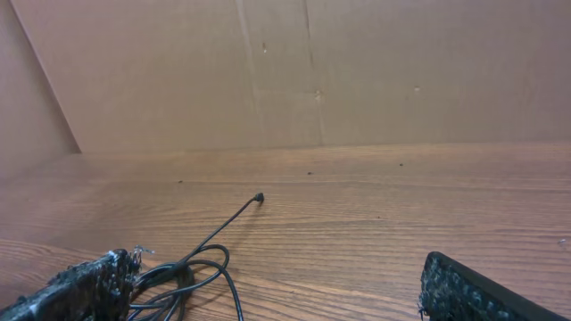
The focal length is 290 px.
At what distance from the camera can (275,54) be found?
60.2 cm

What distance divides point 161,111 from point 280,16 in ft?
1.331

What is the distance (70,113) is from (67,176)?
237 mm

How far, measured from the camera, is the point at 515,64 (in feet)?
1.554

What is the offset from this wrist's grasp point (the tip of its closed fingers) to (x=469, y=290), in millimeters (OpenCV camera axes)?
(47, -2, -23)

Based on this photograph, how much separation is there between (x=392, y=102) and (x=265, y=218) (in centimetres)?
33.6

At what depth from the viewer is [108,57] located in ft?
2.460

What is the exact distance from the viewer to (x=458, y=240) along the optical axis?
333 mm

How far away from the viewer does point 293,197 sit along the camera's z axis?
1.573ft

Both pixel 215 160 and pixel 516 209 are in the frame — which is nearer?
pixel 516 209

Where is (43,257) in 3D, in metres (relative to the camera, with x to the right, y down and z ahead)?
(-0.379, 0.155, 0.453)

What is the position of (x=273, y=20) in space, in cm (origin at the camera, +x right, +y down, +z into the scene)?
(-1.9, -27.5, 57.4)

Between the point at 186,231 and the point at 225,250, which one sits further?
the point at 186,231

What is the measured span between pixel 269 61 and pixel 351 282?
0.465 meters

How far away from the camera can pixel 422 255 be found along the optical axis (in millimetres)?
324

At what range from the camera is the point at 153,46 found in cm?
69.1

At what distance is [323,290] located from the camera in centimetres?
30.6

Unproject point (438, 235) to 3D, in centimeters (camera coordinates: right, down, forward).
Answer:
(18.7, 9.3, 34.6)

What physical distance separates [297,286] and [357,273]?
0.068 metres

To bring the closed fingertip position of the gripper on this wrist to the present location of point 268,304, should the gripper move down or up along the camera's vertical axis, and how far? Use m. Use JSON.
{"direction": "down", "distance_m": 0.118}

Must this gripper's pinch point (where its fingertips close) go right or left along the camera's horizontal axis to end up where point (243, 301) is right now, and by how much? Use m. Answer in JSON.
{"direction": "left", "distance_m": 0.043}

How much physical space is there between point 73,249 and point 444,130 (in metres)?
0.681

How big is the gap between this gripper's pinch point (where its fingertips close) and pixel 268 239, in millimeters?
311

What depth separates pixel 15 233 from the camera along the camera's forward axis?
1.767 feet

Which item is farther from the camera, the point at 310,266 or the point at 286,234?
the point at 286,234

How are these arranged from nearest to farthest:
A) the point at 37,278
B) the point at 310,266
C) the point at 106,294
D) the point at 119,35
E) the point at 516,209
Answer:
1. the point at 106,294
2. the point at 310,266
3. the point at 516,209
4. the point at 37,278
5. the point at 119,35

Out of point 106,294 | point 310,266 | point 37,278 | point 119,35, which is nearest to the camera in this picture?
point 106,294
